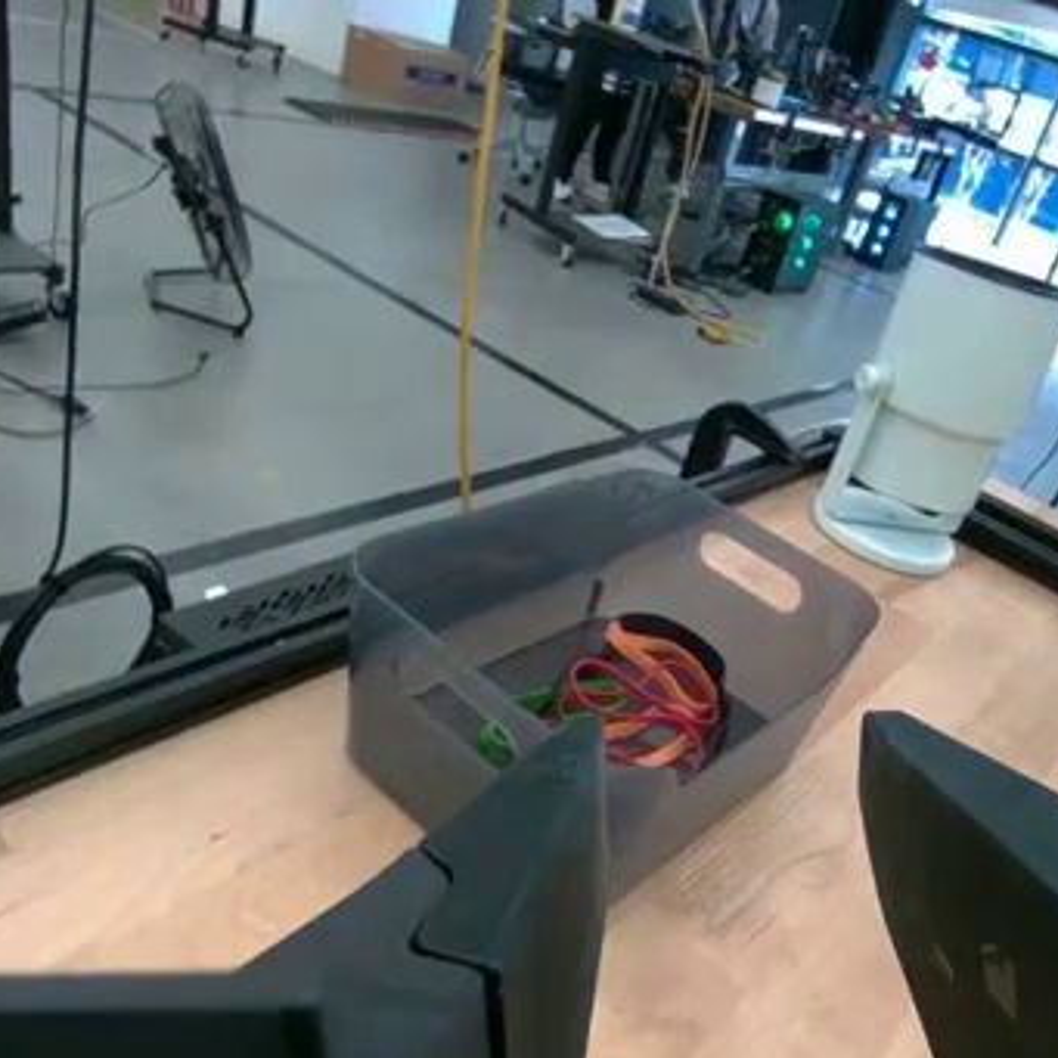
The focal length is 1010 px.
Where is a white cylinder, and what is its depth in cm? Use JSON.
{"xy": [981, 321], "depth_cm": 58.4}
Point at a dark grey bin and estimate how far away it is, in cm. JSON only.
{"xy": [491, 587], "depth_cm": 42.9}
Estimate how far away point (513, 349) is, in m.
3.367
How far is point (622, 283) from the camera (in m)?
4.455
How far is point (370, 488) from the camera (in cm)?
231.4
